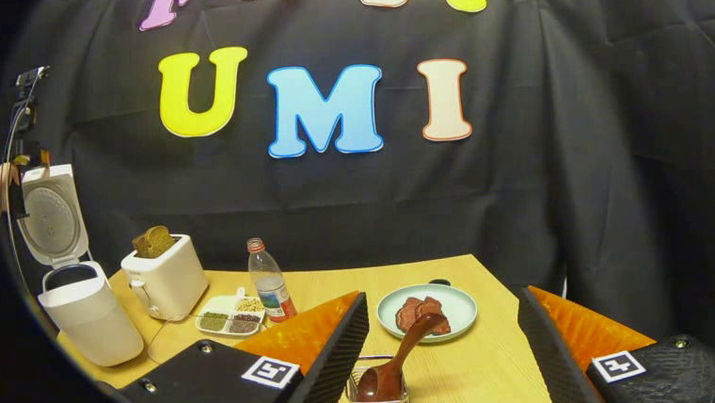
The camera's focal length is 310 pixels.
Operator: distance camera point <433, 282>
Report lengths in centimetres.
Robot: 72 centimetres.
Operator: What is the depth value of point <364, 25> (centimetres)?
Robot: 84 centimetres.
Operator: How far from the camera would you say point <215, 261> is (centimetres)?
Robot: 96 centimetres.
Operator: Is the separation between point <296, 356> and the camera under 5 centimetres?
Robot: Nope.
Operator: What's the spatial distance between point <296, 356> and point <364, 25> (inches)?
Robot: 40 inches.
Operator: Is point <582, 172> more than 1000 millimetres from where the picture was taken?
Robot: Nope.
